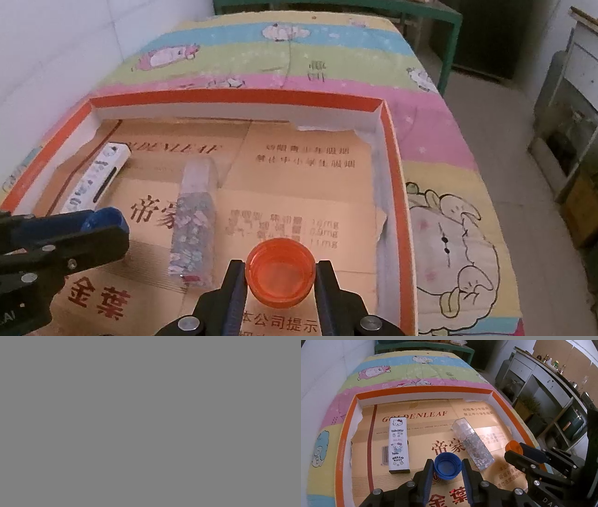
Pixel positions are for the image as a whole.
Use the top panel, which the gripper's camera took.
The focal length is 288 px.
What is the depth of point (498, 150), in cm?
100.8
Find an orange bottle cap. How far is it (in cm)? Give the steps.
Location: (281, 271)
Endpoints: (280, 237), (280, 308)
Apparent span = 308 − 237 = 71 px
Physical span ≈ 3.0 cm
Depth = focal length × physical span ÷ apparent span = 288 × 3.0 ÷ 71 = 12.2 cm
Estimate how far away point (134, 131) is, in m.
0.247
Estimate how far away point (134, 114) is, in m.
0.255
